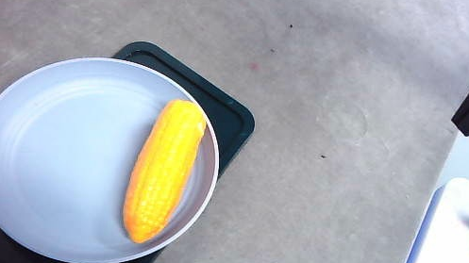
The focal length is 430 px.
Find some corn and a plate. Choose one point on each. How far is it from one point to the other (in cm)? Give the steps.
Corn: at (163, 169), depth ≈ 37.9 cm
Plate: at (38, 167), depth ≈ 38.4 cm
Difference across the image ≈ 11.2 cm
Depth difference = 38.4 - 37.9 = 0.5 cm
Distance = √(difference across the image² + depth difference²) = √(11.2² + 0.5²) = 11.2 cm
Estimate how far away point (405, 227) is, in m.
0.464
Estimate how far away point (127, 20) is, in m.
0.489
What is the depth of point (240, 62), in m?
0.506
